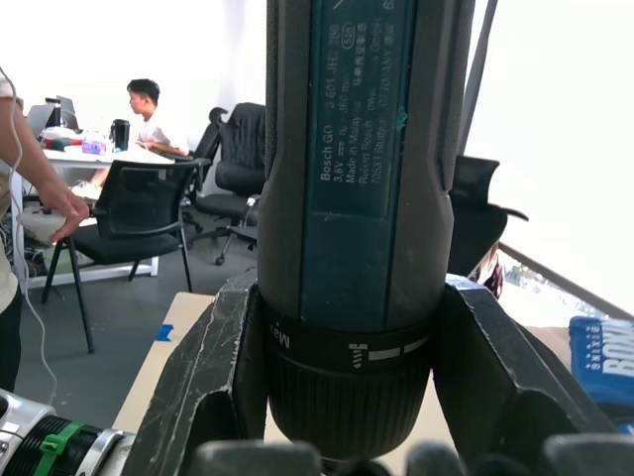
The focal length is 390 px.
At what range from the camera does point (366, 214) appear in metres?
0.065

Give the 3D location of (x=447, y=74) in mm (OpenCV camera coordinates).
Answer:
(21, -26, 63)

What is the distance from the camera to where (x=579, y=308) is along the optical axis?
3.323 feet

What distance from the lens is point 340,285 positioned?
6.8 centimetres

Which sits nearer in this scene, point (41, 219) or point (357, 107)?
point (357, 107)

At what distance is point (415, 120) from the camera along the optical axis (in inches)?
2.47

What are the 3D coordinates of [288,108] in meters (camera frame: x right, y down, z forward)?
(-0.005, -0.021, 0.064)

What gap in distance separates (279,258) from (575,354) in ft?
2.158

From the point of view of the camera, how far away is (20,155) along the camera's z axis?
2.270ft

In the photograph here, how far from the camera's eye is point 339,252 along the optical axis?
0.067 m

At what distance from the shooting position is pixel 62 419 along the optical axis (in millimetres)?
273

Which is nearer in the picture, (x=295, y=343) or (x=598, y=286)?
(x=295, y=343)

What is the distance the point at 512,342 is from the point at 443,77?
0.147 feet

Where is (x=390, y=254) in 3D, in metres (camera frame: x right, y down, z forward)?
(0.012, 0.003, 0.067)

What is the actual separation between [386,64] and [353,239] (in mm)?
28

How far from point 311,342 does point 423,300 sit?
0.073 feet

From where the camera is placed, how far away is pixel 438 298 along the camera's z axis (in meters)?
0.076

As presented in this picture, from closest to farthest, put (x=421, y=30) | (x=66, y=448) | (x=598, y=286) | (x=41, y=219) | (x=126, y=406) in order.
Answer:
(x=421, y=30) → (x=66, y=448) → (x=126, y=406) → (x=41, y=219) → (x=598, y=286)

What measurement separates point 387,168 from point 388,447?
63 mm

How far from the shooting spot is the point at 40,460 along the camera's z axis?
0.241m

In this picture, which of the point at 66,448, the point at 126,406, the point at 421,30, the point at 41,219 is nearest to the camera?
the point at 421,30

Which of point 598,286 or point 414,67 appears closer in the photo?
point 414,67

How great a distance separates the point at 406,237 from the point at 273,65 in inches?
1.45
